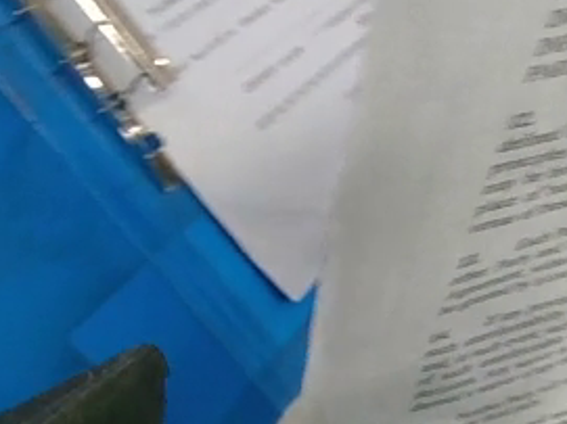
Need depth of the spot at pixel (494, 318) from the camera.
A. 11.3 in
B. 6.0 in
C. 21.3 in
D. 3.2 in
B.
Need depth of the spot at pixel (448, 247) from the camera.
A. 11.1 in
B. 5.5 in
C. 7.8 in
B.
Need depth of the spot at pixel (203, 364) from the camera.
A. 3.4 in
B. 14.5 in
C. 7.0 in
B.
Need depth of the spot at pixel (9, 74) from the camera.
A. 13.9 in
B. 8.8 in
A.
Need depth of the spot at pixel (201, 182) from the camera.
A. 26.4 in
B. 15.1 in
B.
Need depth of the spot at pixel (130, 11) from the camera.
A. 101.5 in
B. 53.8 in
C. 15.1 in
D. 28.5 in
C.
